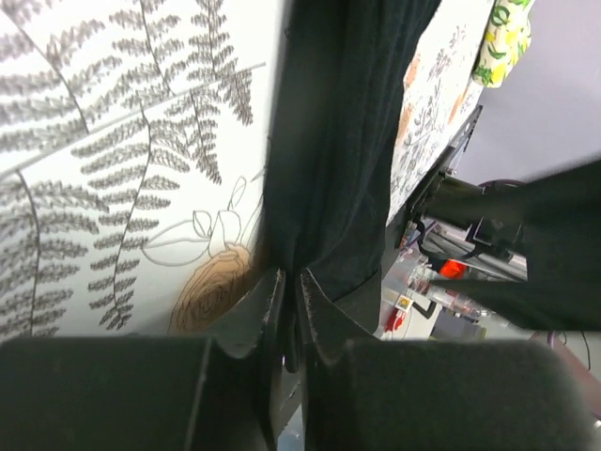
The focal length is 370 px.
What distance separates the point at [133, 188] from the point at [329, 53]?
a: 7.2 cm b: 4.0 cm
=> a
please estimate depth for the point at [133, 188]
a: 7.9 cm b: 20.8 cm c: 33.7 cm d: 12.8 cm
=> a
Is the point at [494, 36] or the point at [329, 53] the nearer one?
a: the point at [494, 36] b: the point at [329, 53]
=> b
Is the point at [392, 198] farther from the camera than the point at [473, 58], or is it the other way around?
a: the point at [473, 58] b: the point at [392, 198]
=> a
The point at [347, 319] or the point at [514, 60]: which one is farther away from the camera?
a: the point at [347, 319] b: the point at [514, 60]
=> b
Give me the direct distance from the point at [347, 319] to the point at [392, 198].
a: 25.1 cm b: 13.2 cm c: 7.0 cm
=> a
